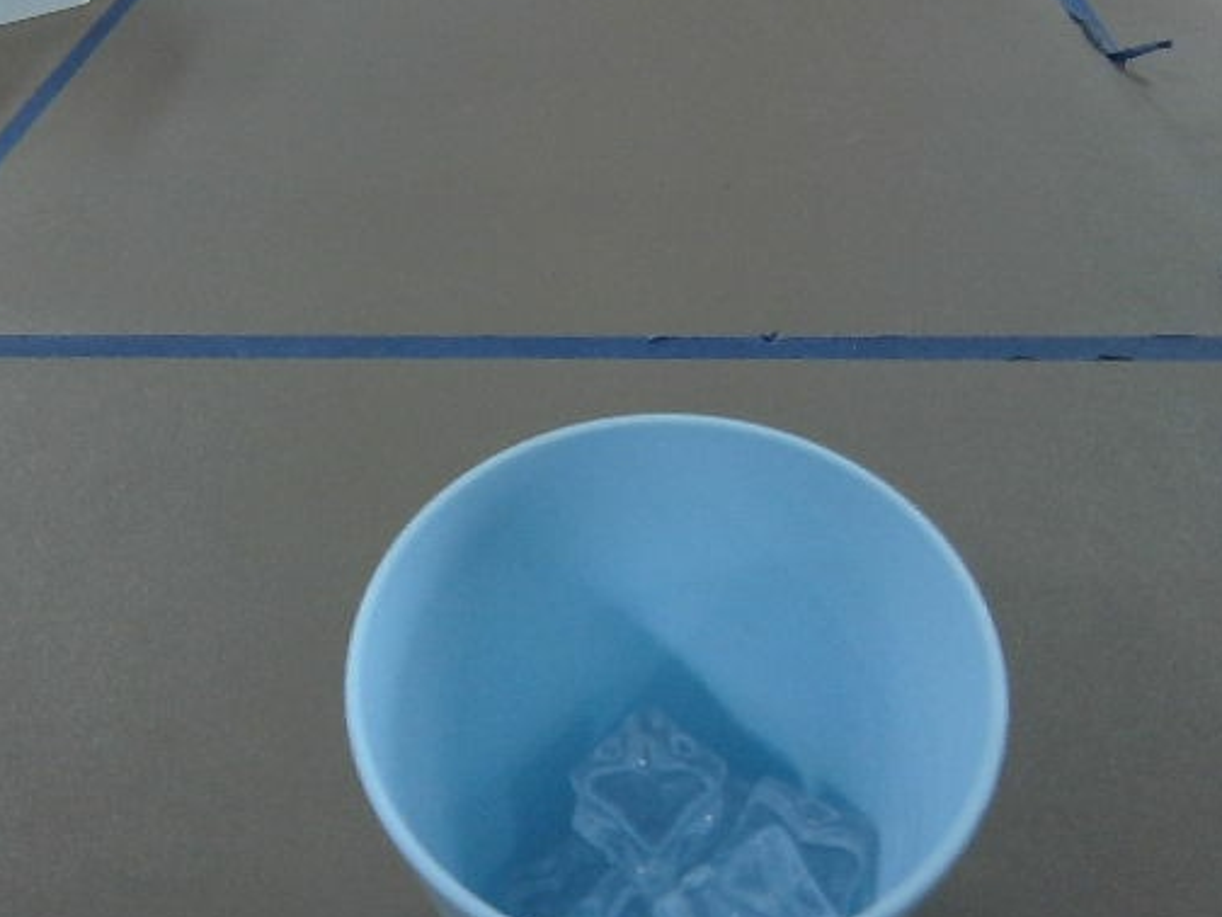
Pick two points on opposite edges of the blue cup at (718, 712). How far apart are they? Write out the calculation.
Real size ≈ 7.5 cm
Edges: (347, 712), (1004, 712)
Size in the image = 1004 - 347 = 657 px
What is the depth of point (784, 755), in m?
0.183
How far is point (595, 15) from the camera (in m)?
0.464
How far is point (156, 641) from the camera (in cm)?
24.4
